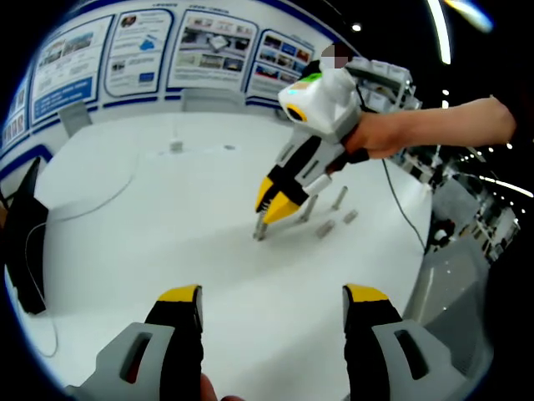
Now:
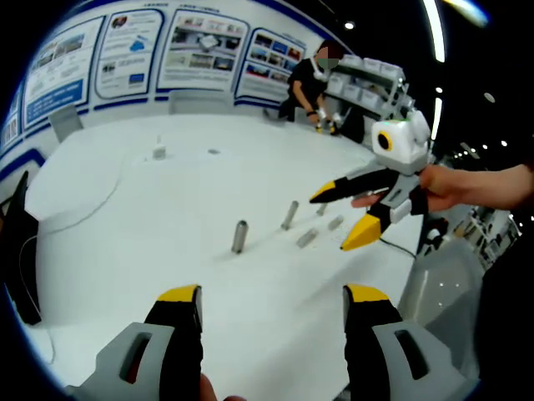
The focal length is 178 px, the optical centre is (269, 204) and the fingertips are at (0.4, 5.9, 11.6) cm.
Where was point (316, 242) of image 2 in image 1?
[333, 235]
